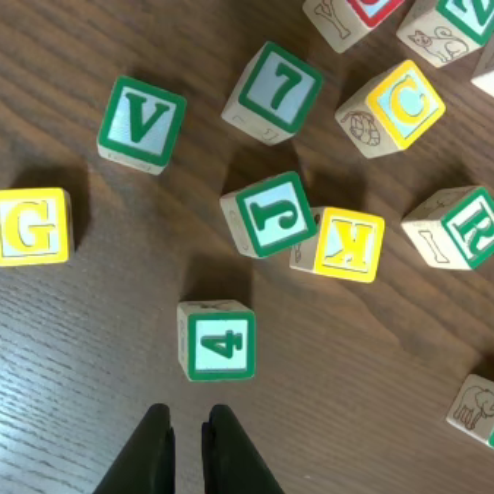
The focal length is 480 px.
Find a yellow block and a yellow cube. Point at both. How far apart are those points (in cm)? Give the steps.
Yellow block: at (29, 228), depth ≈ 19.0 cm
Yellow cube: at (338, 255), depth ≈ 21.1 cm
Offset across the image ≈ 13.1 cm
Depth offset = 21.1 - 19.0 = 2.1 cm
Total distance = √(offset across the image² + depth offset²) = √(13.1² + 2.1²) = 13.3 cm
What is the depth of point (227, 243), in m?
0.23
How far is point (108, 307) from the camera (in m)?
0.23
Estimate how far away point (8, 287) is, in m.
0.22
